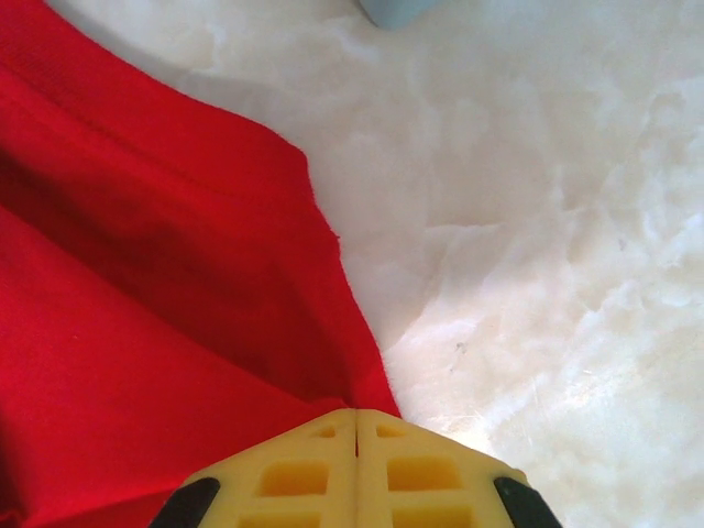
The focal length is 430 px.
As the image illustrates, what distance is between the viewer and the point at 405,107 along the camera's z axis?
0.417 ft

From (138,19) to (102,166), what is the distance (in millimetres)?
42

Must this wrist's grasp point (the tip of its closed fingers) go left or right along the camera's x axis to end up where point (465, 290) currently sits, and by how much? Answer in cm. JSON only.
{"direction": "right", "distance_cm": 3.4}

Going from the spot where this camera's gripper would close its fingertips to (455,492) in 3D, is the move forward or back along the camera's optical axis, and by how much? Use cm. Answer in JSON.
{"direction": "back", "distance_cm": 3.3}

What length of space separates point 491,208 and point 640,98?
60mm

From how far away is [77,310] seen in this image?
0.382 ft

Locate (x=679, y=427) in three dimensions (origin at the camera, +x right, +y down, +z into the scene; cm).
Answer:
(11.1, 5.4, 14.5)

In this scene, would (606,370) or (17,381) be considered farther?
(606,370)

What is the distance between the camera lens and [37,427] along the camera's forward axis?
11.7 centimetres

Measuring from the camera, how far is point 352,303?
0.13 m

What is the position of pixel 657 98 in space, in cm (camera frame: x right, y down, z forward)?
(9.6, -5.4, 13.5)

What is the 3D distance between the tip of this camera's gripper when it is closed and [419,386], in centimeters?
4.6

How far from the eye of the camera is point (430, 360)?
0.439ft

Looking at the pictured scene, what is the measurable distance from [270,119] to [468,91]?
0.06 meters

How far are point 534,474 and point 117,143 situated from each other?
161 millimetres

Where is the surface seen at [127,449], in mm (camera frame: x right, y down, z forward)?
(-63, 51, 120)

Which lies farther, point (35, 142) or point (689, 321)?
point (689, 321)

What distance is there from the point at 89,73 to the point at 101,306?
62 millimetres

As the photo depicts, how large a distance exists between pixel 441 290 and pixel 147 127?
96mm

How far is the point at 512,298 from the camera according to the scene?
13.5cm

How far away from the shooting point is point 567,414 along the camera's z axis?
0.460 feet

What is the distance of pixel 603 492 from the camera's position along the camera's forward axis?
14.4 cm

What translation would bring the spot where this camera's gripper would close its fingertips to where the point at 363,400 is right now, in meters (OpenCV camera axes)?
(0.003, 0.004, 0.034)

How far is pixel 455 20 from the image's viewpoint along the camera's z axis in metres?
0.13

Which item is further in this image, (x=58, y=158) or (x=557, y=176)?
(x=557, y=176)
